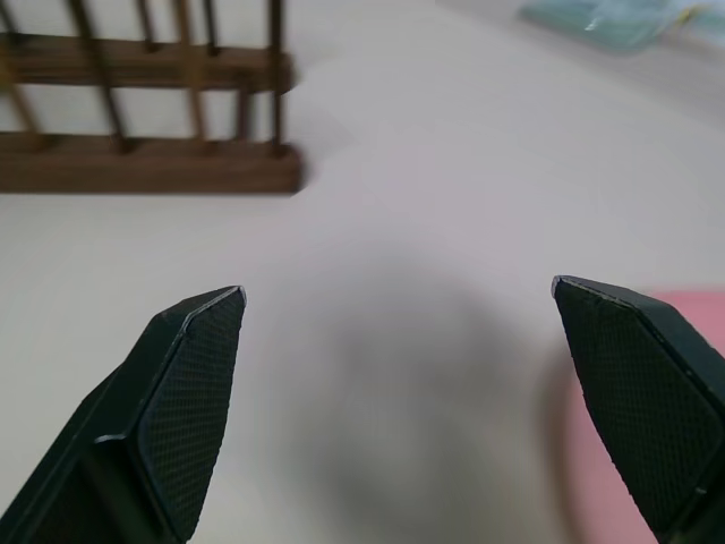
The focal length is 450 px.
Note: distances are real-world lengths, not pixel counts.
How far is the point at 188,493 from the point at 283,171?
178 millimetres

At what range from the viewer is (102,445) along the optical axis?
2.19 inches

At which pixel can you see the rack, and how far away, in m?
[147, 159], 0.220 m

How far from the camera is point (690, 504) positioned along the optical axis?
6.1 centimetres

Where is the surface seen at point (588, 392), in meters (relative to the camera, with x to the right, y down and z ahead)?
(0.046, 0.024, 0.088)

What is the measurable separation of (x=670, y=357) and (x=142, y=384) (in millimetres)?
76

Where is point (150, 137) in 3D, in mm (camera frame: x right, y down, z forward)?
(-107, -69, 228)

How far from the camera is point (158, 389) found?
0.062 metres

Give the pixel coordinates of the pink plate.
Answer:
(685, 308)

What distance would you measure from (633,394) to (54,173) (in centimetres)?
24.8

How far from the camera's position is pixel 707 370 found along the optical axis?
0.061m

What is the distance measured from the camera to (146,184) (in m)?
0.223

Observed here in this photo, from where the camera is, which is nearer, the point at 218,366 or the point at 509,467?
the point at 218,366

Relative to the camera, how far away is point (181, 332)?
0.071 m

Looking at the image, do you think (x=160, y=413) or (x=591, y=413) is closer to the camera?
(x=160, y=413)

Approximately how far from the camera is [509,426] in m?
0.161

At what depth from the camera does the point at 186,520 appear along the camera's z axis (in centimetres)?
6.8

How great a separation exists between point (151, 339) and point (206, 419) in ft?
0.059

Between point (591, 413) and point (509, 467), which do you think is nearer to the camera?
point (591, 413)
